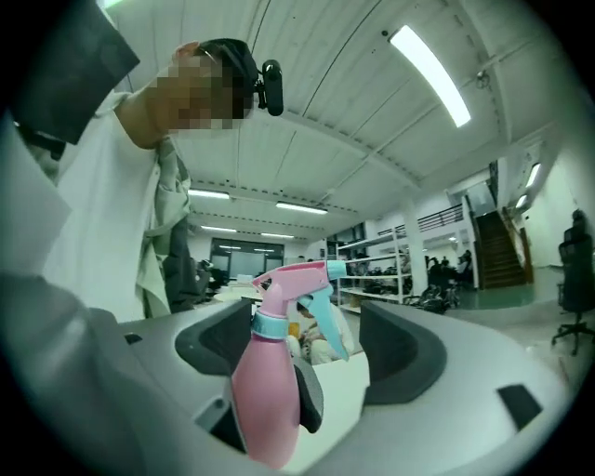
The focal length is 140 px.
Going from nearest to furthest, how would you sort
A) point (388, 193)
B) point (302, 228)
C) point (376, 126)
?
1. point (376, 126)
2. point (388, 193)
3. point (302, 228)

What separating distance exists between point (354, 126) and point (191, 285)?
2096 mm

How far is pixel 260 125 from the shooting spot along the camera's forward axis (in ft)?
4.742

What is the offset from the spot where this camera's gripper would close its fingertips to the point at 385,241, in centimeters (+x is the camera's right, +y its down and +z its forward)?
(197.0, 10.1, 288.2)

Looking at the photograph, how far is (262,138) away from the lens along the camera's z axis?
1.643 m

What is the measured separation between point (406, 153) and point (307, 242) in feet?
13.499

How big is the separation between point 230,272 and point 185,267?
475.3 cm

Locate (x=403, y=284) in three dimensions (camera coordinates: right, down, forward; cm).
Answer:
(214.2, 102.9, 245.8)

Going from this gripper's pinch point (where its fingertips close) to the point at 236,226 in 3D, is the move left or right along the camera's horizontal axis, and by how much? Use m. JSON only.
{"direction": "left", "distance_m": 2.115}

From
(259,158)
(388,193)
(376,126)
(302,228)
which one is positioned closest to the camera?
(376,126)

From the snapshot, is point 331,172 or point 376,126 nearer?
point 376,126

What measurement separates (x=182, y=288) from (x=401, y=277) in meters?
2.995

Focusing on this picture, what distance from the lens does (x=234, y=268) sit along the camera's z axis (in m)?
4.418

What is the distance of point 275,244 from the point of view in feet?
16.312

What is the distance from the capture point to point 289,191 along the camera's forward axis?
3.000 meters

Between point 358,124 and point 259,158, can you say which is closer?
point 358,124

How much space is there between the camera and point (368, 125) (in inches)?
54.86

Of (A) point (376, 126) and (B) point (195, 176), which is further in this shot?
(B) point (195, 176)

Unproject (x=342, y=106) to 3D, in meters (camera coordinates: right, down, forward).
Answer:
(0.457, -1.412, 1.193)

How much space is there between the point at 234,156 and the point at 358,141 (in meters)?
1.860

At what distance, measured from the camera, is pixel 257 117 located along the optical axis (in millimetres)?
1217

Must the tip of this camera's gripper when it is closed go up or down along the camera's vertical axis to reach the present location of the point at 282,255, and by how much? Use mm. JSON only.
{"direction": "down", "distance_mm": 686}

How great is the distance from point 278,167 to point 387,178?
2.050m

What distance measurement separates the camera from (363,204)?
11.371 ft

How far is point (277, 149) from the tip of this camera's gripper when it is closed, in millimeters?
2199

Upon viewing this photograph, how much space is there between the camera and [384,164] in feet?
6.104

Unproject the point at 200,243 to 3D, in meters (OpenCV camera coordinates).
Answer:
(-3.438, 0.290, 4.204)
